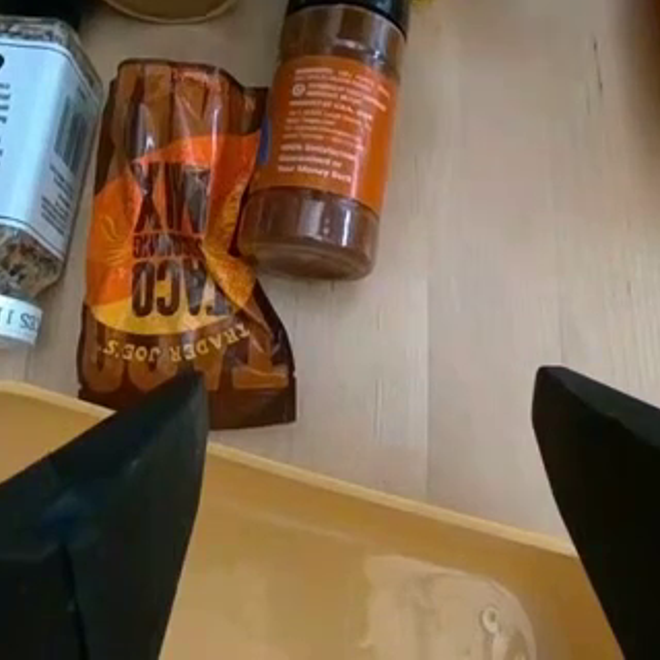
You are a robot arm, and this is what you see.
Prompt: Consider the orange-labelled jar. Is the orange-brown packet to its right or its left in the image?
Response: left

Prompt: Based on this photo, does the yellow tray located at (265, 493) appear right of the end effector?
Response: nope

